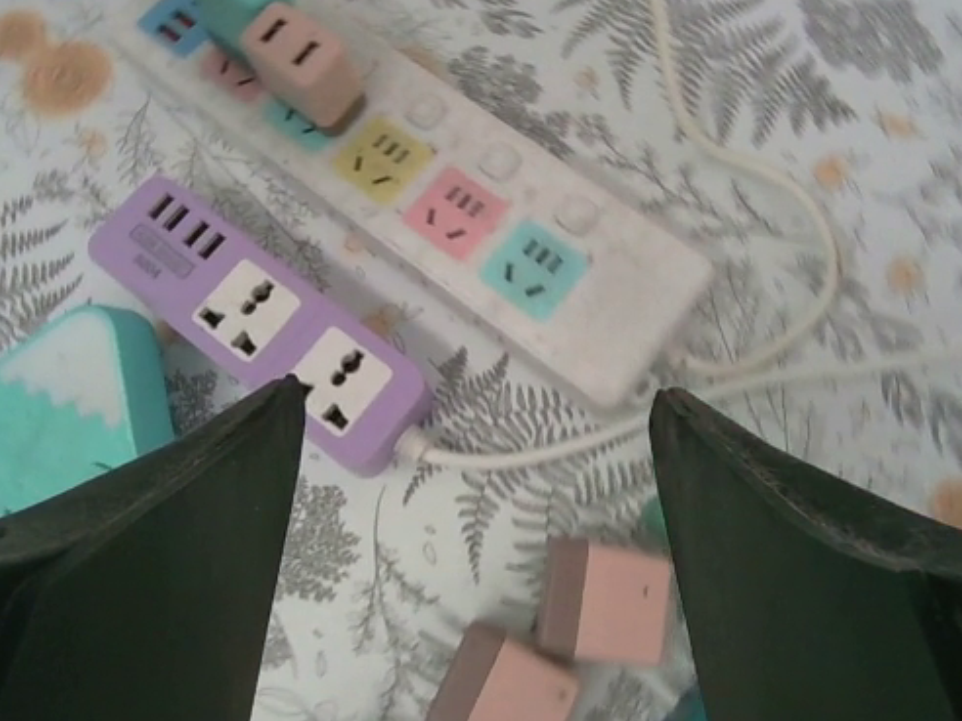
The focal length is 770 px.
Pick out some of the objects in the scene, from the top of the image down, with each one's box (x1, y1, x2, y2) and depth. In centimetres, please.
- pink wooden cube: [240, 2, 364, 131], 30.4 cm
- purple domino block holder: [88, 176, 432, 477], 32.8 cm
- pink wooden cube: [536, 537, 673, 666], 28.1 cm

